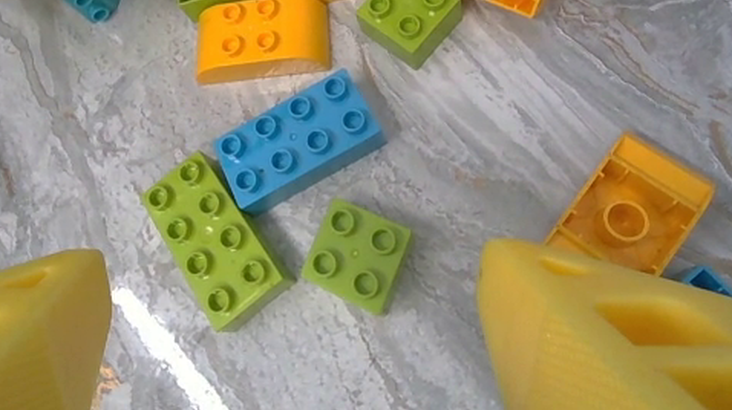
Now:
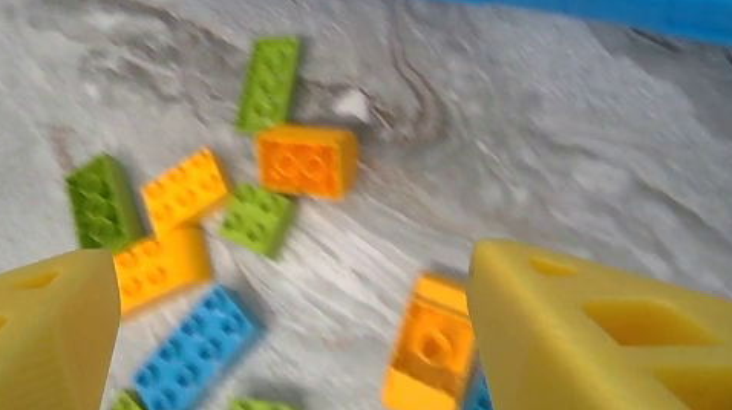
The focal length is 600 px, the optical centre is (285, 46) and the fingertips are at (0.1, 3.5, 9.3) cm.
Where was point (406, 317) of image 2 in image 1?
[596, 174]
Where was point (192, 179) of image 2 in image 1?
out of view
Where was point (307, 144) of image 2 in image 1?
out of view
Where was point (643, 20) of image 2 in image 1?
out of view
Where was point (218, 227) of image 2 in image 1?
[349, 10]
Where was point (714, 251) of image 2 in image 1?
out of view
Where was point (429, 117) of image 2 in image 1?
out of view
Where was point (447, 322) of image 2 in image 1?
[655, 195]
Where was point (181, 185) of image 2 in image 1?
out of view
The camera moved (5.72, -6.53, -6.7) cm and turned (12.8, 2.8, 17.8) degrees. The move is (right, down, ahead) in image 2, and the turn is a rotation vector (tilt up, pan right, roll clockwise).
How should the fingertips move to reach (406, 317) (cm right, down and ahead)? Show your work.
In image 1: (596, 174)
Lens distortion: small
Corrected for the turn = (596, 174) rotated by (-12.8, -2.8, -17.8) degrees = (622, 212)
Disparity in x = 622 − 406 = 216 px
Pixels from centre = 622 − 285 = 337 px
Depth = (focal length × move right − pixels from centre × move ahead) ÷ disparity = (600 × 5.72 − 337 × (-6.7)) ÷ 216 = (3432 − (-2257.9)) ÷ 216 = 5689.9 ÷ 216 = 26.3 cm
Right of the camera ≈ 5.4 cm
Down from the camera ≈ 12.0 cm
From the fingertips = (right, down, depth) − fingertips = (5.4, 12.0, 26.3) − (0.1, 3.5, 9.3) = (5.3, 8.5, 17.0) cm
Would the fingertips close on that exact spot? no
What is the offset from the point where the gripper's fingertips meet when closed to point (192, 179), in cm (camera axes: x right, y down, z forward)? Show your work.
In image 1: out of view, so can't triangulate
Depth by eye ≈ 34.4 cm
Right of the camera = (x − centre x) × depth ÷ focal length = (192 − 285) × 34.4 ÷ 600 = -5.3 cm
Down from the camera = (y − centre y) × depth ÷ focal length = (179 − 46) × 34.4 ÷ 600 = 7.6 cm
From the fingertips = (right, down, depth) − fingertips = (-5.3, 7.6, 34.4) − (0.1, 3.5, 9.3) = (-5.4, 4.1, 25.1) cm
Would the fingertips close on that exact spot? no
